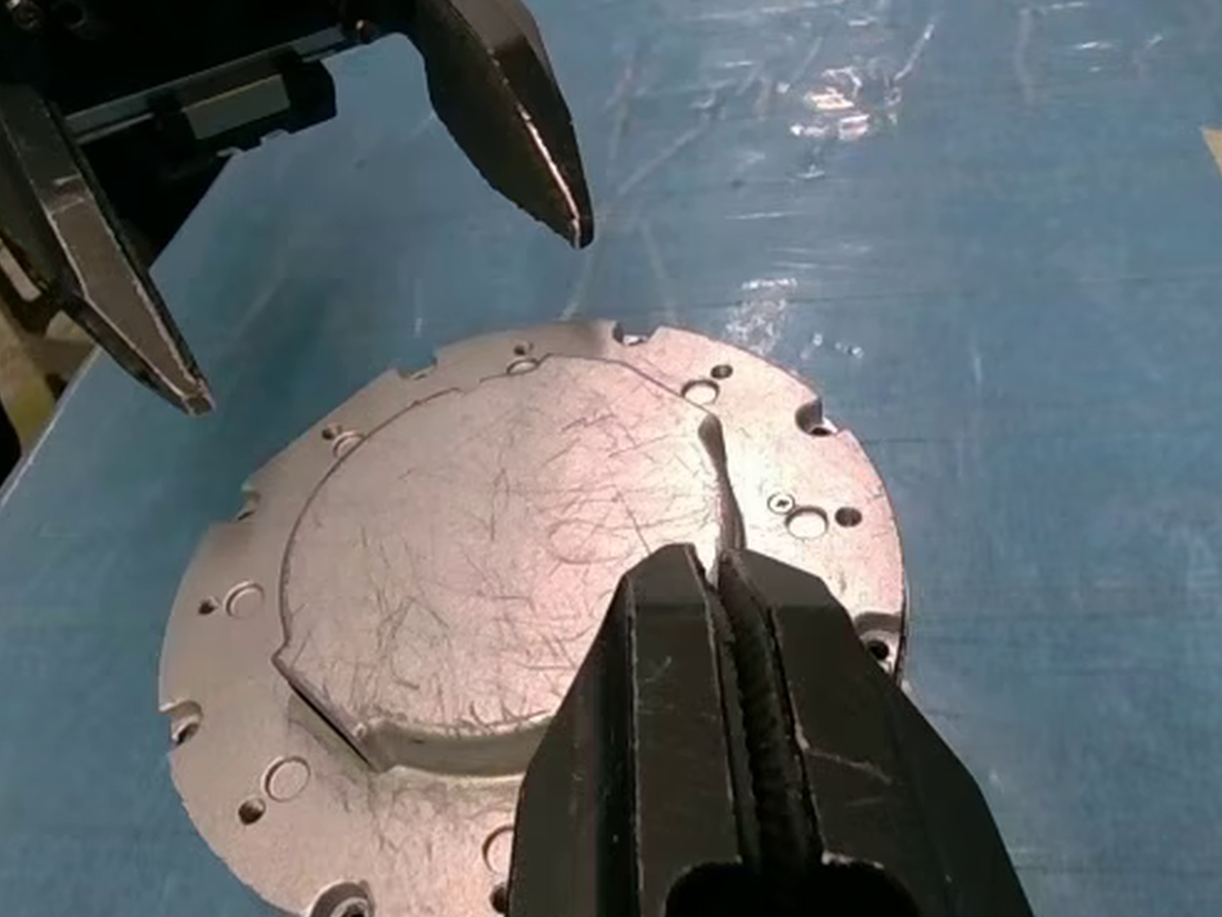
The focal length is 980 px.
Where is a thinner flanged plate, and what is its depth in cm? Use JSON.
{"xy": [376, 644], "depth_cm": 11.4}
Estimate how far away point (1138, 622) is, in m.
0.151
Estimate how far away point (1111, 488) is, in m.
0.167
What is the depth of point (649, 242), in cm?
23.4
